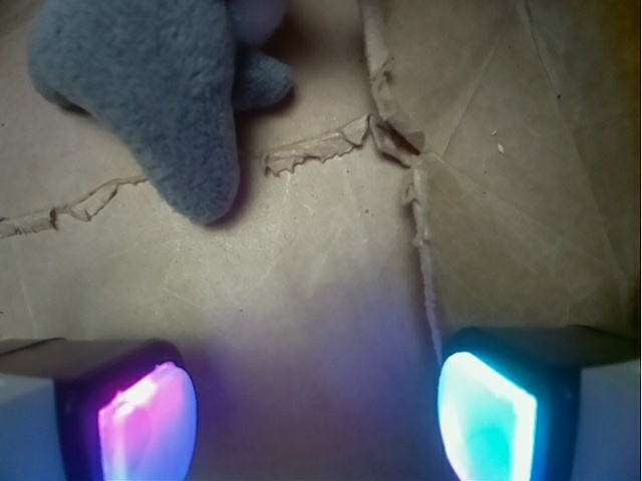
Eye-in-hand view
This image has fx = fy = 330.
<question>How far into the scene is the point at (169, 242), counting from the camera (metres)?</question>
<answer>0.075 meters.</answer>
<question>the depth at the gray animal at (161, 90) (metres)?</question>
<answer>0.050 meters.</answer>
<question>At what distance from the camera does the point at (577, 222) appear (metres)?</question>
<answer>0.077 meters.</answer>
